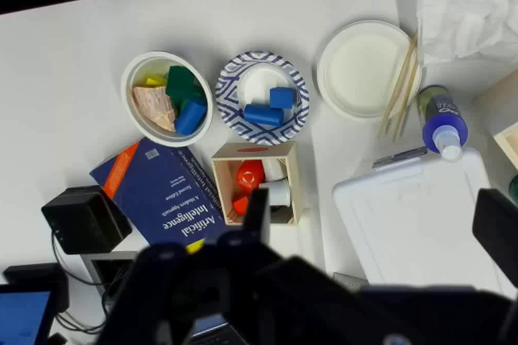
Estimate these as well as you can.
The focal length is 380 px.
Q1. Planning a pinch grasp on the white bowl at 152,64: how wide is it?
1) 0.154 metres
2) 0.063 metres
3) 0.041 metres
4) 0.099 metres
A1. 1)

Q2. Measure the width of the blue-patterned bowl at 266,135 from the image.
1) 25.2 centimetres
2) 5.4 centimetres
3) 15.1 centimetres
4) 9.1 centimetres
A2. 3)

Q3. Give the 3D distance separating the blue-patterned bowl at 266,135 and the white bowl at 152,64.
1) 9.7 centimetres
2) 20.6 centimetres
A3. 2)

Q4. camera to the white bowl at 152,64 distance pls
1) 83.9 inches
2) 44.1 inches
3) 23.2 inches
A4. 3)

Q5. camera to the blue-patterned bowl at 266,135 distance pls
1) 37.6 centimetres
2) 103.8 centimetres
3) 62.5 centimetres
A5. 3)

